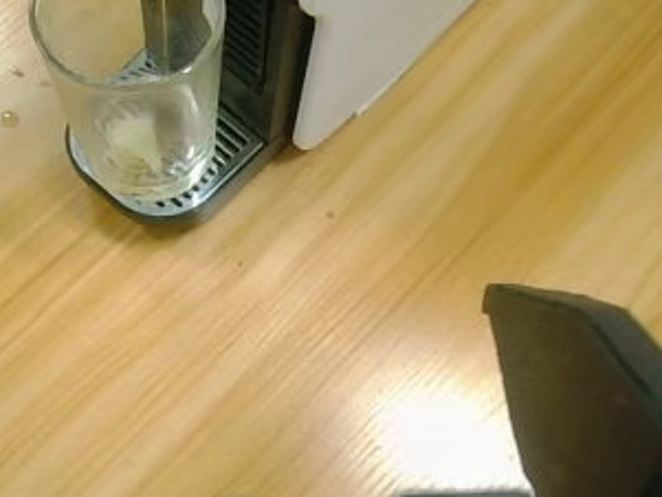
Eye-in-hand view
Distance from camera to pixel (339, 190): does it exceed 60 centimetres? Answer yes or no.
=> No.
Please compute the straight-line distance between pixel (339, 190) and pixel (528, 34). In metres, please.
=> 0.16 metres.
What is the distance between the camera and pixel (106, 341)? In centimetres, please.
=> 30 centimetres.
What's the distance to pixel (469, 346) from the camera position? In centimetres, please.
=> 34 centimetres.
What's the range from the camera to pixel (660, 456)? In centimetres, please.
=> 8 centimetres.
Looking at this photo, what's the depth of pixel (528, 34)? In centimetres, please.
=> 44 centimetres.
